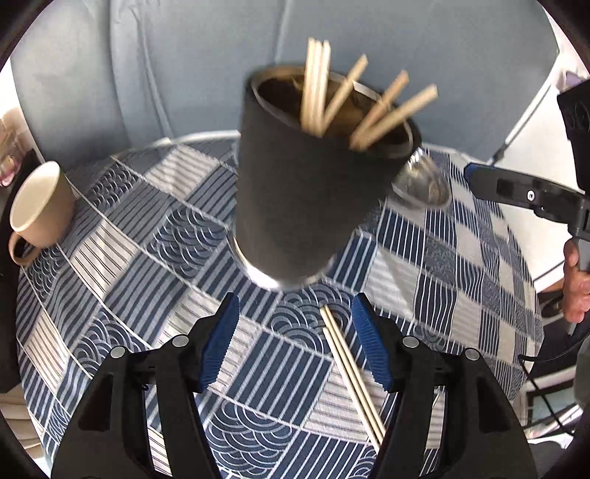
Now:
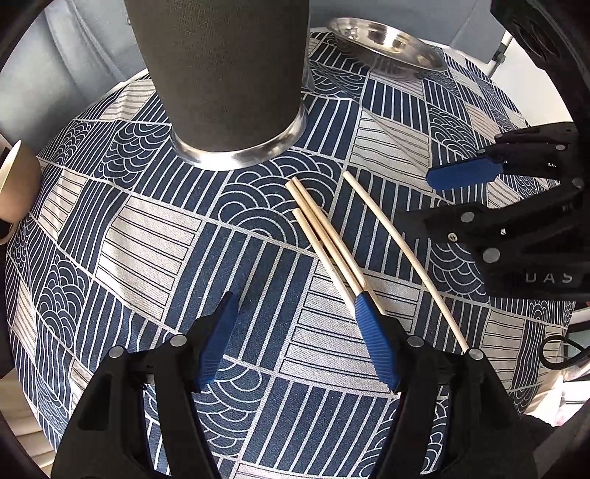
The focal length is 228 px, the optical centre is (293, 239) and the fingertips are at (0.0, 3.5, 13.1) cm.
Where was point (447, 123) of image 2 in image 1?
[436, 252]
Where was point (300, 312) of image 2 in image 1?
[320, 393]
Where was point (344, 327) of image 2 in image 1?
[346, 403]
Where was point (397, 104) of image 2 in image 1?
[403, 237]
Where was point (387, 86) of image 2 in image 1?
[398, 216]
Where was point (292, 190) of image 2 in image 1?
[323, 314]
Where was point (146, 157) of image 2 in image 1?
[204, 254]
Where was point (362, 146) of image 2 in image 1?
[372, 281]
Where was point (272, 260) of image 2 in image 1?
[306, 361]
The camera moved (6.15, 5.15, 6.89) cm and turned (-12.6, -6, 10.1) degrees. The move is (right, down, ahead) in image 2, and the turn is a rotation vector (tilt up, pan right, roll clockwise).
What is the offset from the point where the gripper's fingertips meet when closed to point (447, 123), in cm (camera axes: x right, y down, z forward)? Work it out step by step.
In image 1: (436, 252)
Lens distortion: too large to triangulate
Depth ≈ 19.2 cm
Right of the camera ≈ 17.7 cm
Down from the camera ≈ -13.4 cm
From the fingertips = (right, down, depth) - fingertips = (17.7, -13.4, 19.2) - (0.0, 3.5, 13.1) = (17.7, -16.9, 6.1) cm
Between the fingers? no
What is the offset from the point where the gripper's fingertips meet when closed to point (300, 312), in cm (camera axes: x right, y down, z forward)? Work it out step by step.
In image 1: (320, 393)
Lens distortion: too large to triangulate
Depth ≈ 12.7 cm
Right of the camera ≈ 0.5 cm
Down from the camera ≈ 4.2 cm
From the fingertips = (right, down, depth) - fingertips = (0.5, 4.2, 12.7) - (0.0, 3.5, 13.1) = (0.5, 0.7, -0.4) cm
Between the fingers? yes
